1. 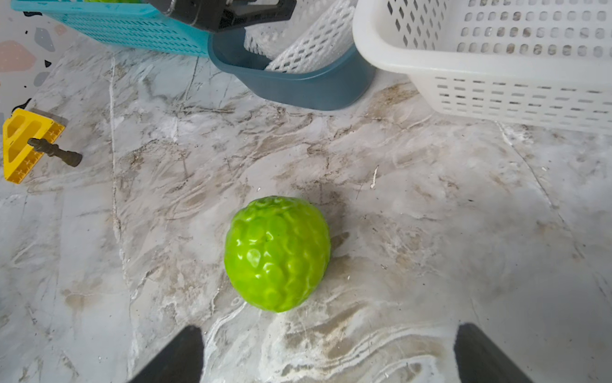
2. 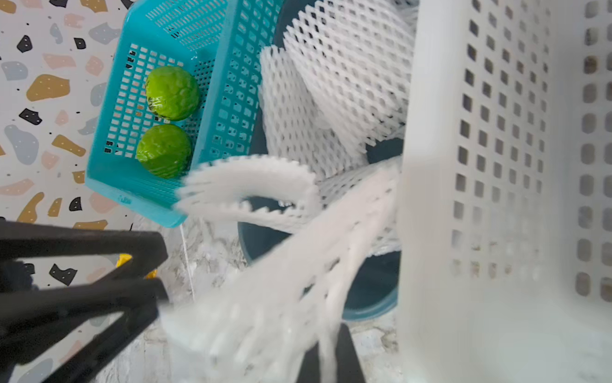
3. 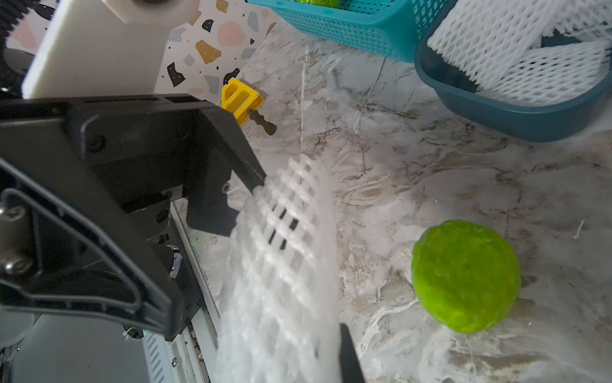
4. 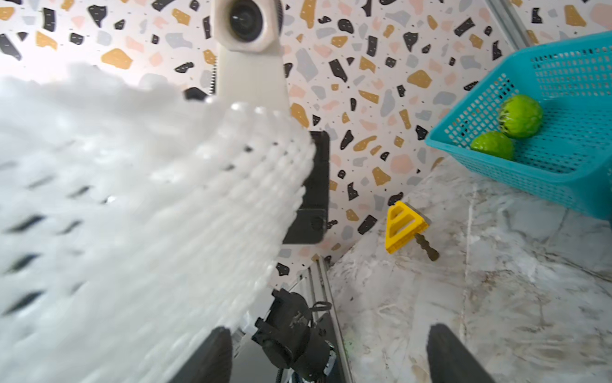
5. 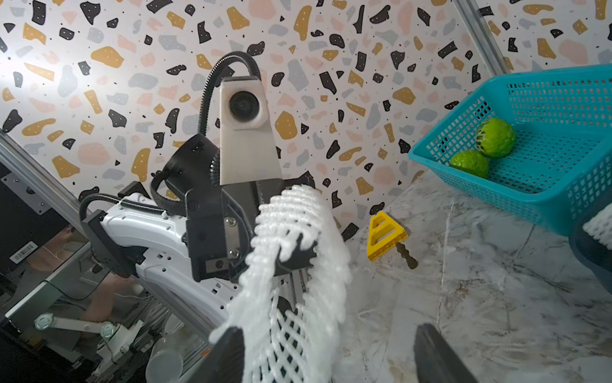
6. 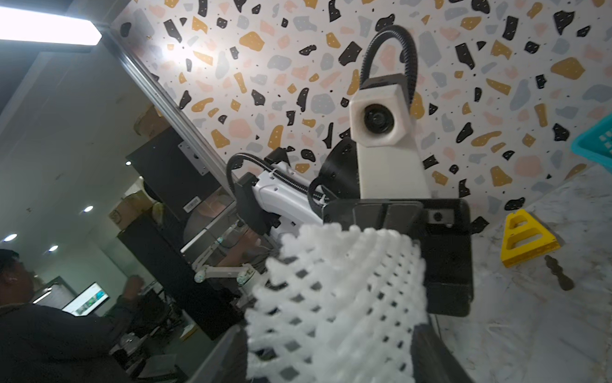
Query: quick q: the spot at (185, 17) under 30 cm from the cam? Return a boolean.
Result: False
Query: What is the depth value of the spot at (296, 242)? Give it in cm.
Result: 12.0 cm
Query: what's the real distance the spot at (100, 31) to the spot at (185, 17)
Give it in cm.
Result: 19.9 cm
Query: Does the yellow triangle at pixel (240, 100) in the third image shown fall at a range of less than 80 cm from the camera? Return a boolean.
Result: True
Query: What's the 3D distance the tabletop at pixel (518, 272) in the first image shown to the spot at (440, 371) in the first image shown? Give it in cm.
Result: 7.5 cm
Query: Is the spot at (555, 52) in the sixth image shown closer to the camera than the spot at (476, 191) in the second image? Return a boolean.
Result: False
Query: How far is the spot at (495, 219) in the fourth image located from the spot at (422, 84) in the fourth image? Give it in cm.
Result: 39.6 cm
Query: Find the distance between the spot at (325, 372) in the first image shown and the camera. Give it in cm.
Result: 22.4 cm
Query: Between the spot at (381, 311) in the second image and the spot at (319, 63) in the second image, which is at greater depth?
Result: The spot at (319, 63) in the second image
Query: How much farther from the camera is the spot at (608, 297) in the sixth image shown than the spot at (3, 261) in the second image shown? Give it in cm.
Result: 25.3 cm
